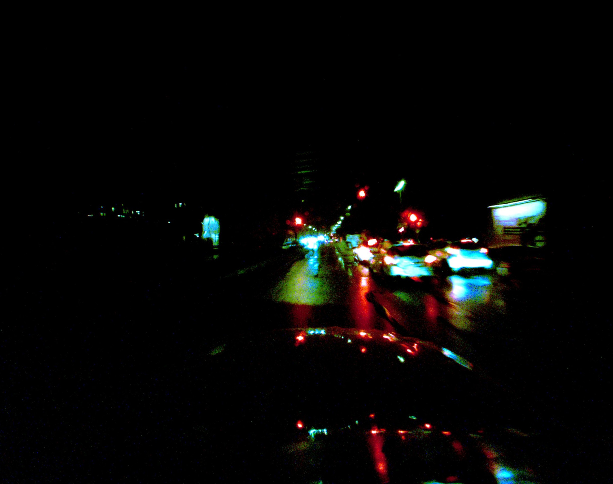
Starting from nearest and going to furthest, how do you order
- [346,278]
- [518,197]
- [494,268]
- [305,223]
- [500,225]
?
[346,278] < [494,268] < [518,197] < [500,225] < [305,223]

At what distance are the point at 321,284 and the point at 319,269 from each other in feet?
11.2

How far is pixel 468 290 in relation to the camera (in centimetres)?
940

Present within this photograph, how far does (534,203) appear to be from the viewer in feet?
40.5

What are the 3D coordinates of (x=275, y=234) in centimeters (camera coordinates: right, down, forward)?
(-245, -43, 1576)

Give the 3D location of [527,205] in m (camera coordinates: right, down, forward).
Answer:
(12.09, -1.96, 12.79)

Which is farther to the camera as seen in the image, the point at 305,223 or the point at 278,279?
the point at 305,223

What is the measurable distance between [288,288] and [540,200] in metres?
14.1

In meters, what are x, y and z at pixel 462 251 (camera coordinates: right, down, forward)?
(6.31, 0.45, 9.54)

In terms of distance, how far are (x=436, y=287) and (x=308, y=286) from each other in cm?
392

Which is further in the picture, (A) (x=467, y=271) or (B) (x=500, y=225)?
(B) (x=500, y=225)

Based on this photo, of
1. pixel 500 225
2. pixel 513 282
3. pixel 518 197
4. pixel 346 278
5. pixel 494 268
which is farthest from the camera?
pixel 500 225

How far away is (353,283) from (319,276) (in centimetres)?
199

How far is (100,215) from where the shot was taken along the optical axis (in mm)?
24848

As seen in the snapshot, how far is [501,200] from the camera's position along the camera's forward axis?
14.7 meters

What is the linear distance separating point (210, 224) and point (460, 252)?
1044 centimetres

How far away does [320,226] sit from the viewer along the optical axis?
57.0 m

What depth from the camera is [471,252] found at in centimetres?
950

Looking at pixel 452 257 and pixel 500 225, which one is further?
pixel 500 225

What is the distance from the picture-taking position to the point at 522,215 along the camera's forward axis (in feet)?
43.1

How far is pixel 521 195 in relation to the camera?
13.3 metres

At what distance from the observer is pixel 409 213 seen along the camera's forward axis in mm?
38874

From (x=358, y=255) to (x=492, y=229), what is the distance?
959cm
